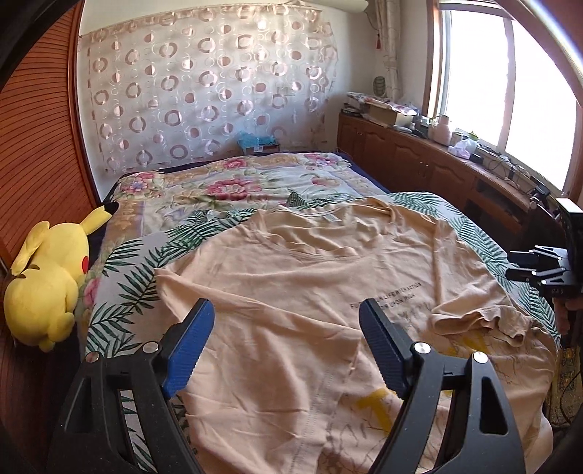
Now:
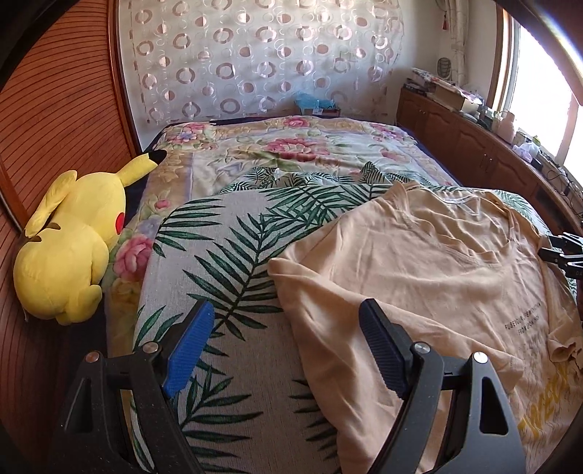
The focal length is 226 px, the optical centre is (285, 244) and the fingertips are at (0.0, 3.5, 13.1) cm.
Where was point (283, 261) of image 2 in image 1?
[162, 270]
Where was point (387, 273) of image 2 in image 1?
[230, 273]
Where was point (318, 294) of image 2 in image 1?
[173, 285]
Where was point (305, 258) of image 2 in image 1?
[179, 269]
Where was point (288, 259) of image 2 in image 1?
[165, 269]
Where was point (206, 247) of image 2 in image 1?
[130, 268]
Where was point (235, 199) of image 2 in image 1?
[150, 238]
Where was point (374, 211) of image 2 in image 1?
[231, 234]
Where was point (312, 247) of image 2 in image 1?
[183, 262]
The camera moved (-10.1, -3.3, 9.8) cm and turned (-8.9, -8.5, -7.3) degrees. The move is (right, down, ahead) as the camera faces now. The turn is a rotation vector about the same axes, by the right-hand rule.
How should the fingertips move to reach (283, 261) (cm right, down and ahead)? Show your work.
Match in image 1: (162, 270)
Lens distortion: too large to triangulate
Depth ≈ 14.1 cm
Right of the camera = (x − centre x) × depth ÷ focal length = (283 − 285) × 14.1 ÷ 226 = -0.1 cm
Down from the camera = (y − centre y) × depth ÷ focal length = (261 − 244) × 14.1 ÷ 226 = 1.1 cm
Offset = (right, down, depth) − fingertips = (-0.1, 1.1, 14.1) − (0.0, 3.5, 13.1) = (-0.1, -2.4, 1.0) cm
Between the fingers? no
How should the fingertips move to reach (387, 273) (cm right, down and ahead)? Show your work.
Match in image 1: (230, 273)
Lens distortion: too large to triangulate
Depth ≈ 15.2 cm
Right of the camera ≈ 7.4 cm
Down from the camera ≈ 2.1 cm
Offset = (right, down, depth) − fingertips = (7.4, 2.1, 15.2) − (0.0, 3.5, 13.1) = (7.4, -1.4, 2.1) cm
Between the fingers? no
